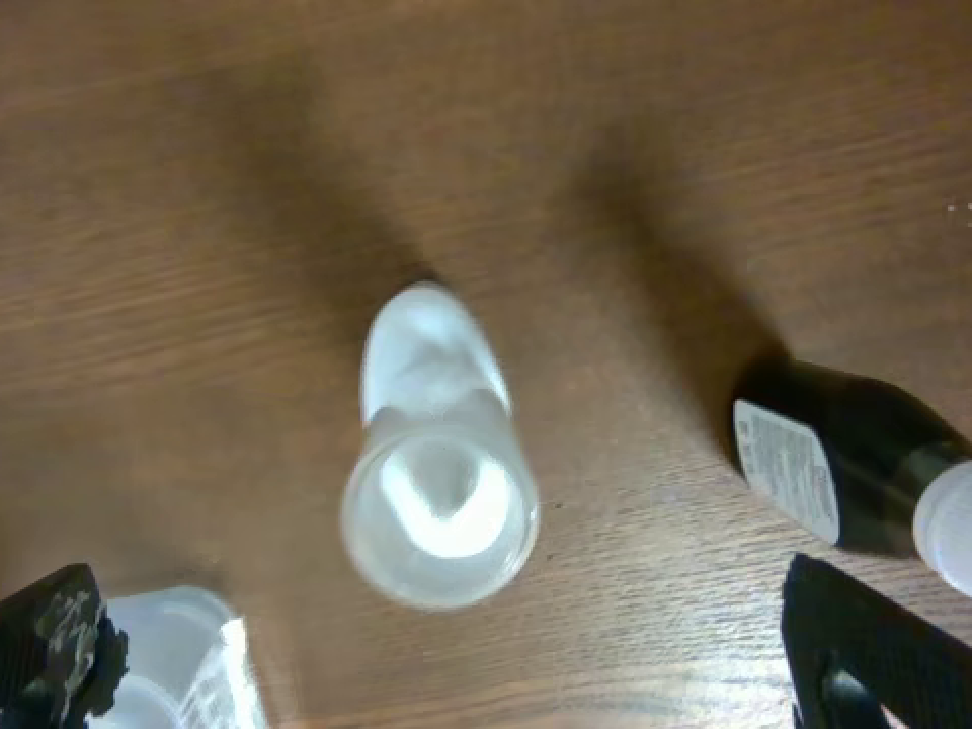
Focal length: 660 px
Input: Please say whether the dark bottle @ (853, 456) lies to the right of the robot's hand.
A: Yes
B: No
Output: A
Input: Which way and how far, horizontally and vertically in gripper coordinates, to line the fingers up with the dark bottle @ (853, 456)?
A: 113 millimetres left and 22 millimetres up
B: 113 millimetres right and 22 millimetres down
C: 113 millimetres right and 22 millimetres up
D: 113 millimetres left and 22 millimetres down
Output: B
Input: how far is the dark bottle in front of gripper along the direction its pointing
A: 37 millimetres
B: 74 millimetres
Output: B
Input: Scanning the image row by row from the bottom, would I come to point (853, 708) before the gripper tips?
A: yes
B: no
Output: A
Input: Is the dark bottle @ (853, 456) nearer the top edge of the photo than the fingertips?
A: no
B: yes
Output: B
